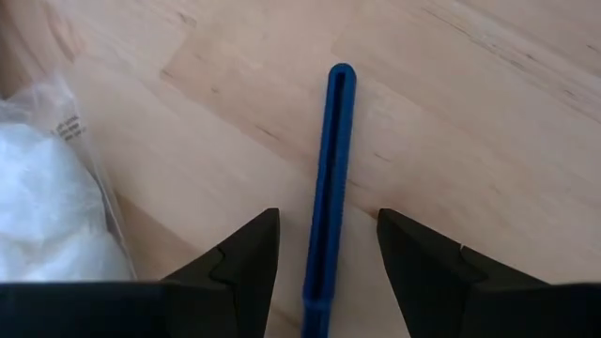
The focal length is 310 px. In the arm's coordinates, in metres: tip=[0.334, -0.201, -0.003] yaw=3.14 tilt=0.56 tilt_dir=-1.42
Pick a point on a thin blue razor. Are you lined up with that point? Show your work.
Thin blue razor: pixel (334, 188)
Where the gripper would land: (331, 224)
Gap right in the picture: about 0.002 m
Gap up in the picture: about 0.013 m
Picture right, in the arm's axes = (cos(yaw), sin(yaw)) = (cos(3.14), sin(3.14)) = (-1.000, 0.002)
Picture up, in the arm's axes = (-sin(yaw), cos(yaw)) = (-0.002, -1.000)
Move = gap right * picture right + gap up * picture up = 0.002 * (-1.000, 0.002) + 0.013 * (-0.002, -1.000) = (-0.002, -0.013) m
Target = tip + move = (0.334, -0.201) + (-0.002, -0.013) = (0.332, -0.214) m
Length of the move = sqrt((-0.002)^2 + (-0.013)^2) = 0.013 m
Lined up (within 0.02 m)? 0.013 < 0.02, so yes
